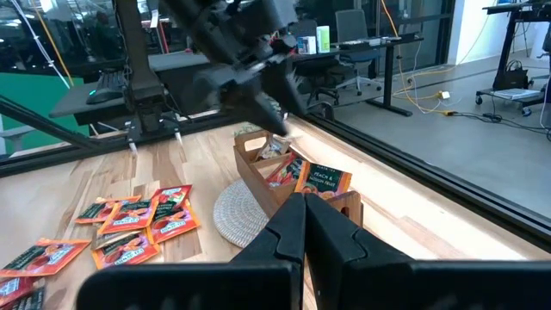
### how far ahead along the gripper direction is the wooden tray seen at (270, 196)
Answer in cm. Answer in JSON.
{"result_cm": 20.1}

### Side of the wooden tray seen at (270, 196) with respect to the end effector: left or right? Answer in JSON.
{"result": "left"}

